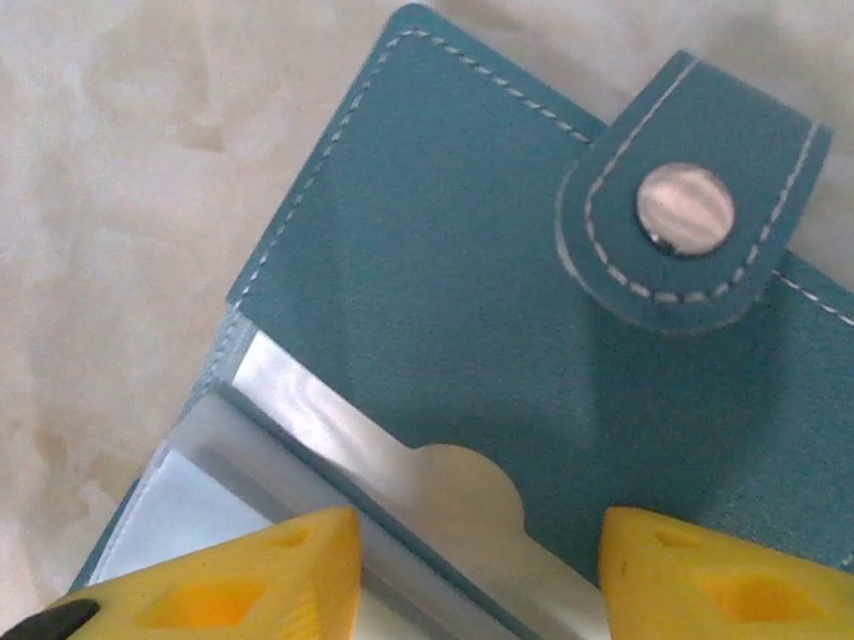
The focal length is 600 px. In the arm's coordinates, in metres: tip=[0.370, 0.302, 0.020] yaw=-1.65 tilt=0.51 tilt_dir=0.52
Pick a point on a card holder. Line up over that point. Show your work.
Card holder: at (450, 274)
Where the gripper would land: (494, 525)
Gap right in the image ≈ -0.004 m
Gap up in the image ≈ 0.041 m
Image right, in the arm's axes = (cos(yaw), sin(yaw)) = (cos(-1.65), sin(-1.65)) = (-0.079, -0.997)
Image up, in the arm's axes = (-sin(yaw), cos(yaw)) = (0.997, -0.079)
Move = gap right × image right + gap up × image up = -0.004 × (-0.079, -0.997) + 0.041 × (0.997, -0.079) = (0.041, 0.001) m
Target = tip + move = (0.370, 0.302) + (0.041, 0.001) = (0.411, 0.303) m
Length of the move = √(0.041² + 0.001²) = 0.041 m
Lined up before moving (within 0.02 m)? 0.041 ≥ 0.02, so no
